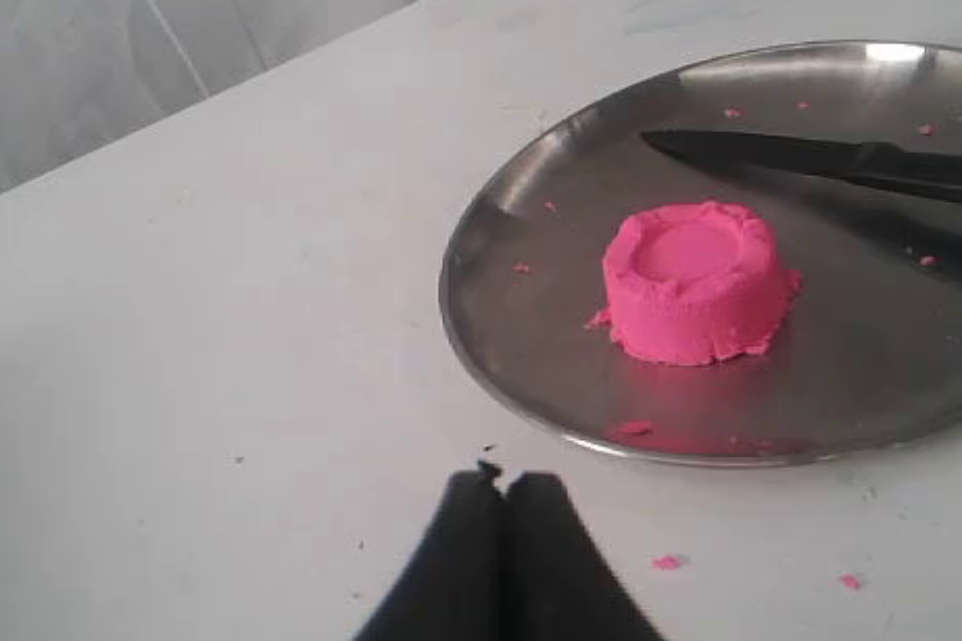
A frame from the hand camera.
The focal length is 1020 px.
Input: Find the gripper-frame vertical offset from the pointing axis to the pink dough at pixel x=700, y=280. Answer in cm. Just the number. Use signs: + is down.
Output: 5.3
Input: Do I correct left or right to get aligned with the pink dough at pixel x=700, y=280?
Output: right
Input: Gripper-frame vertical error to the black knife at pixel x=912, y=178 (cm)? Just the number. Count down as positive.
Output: 2.6
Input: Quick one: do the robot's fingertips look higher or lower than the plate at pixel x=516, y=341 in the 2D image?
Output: lower
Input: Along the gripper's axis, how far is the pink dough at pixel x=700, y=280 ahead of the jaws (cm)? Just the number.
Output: 22.6
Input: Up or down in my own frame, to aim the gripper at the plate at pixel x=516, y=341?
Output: down
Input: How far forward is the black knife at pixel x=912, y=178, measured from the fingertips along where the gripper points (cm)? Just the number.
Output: 25.7
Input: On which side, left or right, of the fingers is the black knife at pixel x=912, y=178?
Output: right
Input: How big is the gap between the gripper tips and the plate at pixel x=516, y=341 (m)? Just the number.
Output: 0.274
